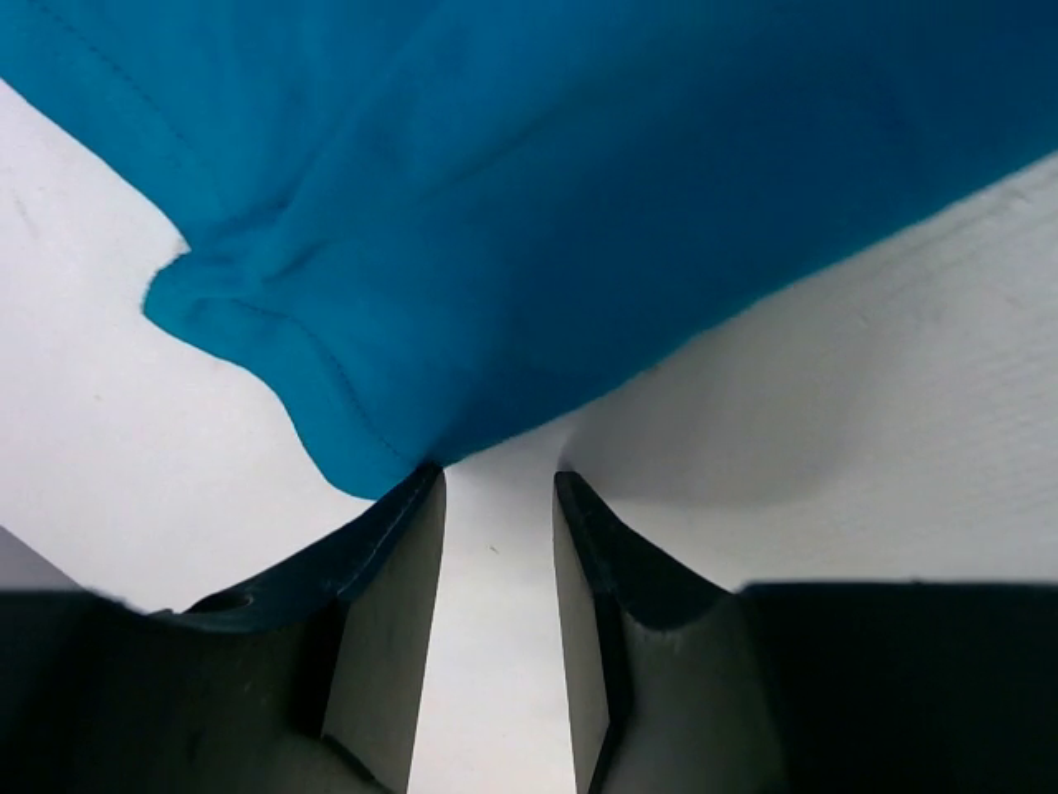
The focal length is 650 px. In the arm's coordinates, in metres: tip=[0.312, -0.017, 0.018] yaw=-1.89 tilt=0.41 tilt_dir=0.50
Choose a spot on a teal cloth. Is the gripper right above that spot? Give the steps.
Teal cloth: at (546, 215)
Spot straight below the gripper: (504, 469)
Offset right in the image ≈ 0.010 m
Offset up in the image ≈ 0.064 m
Image right, in the arm's axes = (cos(yaw), sin(yaw)) = (cos(-1.89), sin(-1.89)) = (-0.314, -0.949)
Image up, in the arm's axes = (-sin(yaw), cos(yaw)) = (0.949, -0.314)
Move = offset right * image right + offset up * image up = 0.010 * (-0.314, -0.949) + 0.064 * (0.949, -0.314) = (0.058, -0.030) m
Goal = tip + move = (0.312, -0.017) + (0.058, -0.030) = (0.370, -0.047) m
Distance to move = sqrt(0.058^2 + (-0.030)^2) = 0.065 m
Lined up (within 0.02 m)? 0.065 >= 0.02, so no
